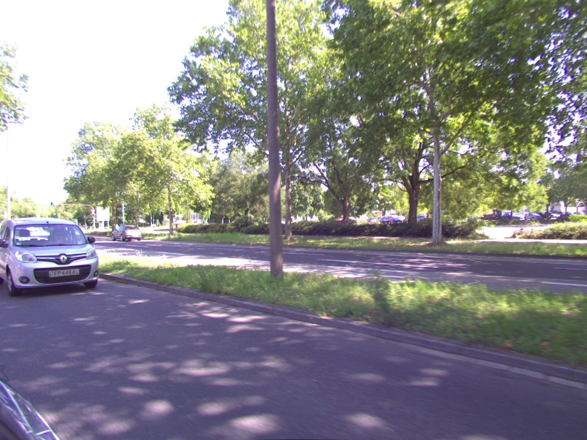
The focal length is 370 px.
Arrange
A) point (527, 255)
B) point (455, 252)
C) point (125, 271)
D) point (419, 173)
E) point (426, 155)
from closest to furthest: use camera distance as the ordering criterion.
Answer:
point (125, 271) < point (527, 255) < point (455, 252) < point (419, 173) < point (426, 155)

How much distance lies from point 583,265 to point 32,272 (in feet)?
47.7

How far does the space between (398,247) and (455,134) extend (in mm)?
6676

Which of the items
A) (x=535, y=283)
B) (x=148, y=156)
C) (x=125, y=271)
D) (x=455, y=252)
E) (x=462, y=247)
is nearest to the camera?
(x=535, y=283)

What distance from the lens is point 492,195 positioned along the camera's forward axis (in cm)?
2779

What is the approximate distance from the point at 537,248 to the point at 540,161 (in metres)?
10.1

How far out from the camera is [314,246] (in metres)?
21.5

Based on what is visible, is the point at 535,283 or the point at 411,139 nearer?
the point at 535,283

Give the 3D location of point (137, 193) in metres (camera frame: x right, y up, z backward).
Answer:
(-21.51, 3.57, -51.11)

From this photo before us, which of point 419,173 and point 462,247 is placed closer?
point 462,247

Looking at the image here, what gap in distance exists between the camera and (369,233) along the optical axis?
101 feet

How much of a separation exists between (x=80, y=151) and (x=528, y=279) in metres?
62.9

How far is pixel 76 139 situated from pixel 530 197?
203 feet

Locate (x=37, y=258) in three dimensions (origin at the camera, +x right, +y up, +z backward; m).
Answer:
(-6.11, -0.90, -8.95)

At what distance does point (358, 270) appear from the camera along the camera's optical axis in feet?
31.4

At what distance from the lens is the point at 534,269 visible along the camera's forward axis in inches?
376

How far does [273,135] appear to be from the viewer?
7.89 meters

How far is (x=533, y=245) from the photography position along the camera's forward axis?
16146 mm

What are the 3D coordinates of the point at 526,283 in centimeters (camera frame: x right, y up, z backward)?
(469, -123, -723)

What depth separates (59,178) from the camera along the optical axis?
60.0 metres

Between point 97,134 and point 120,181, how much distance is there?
2598 cm

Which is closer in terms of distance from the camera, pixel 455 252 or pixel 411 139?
pixel 455 252

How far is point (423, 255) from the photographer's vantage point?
45.6 feet
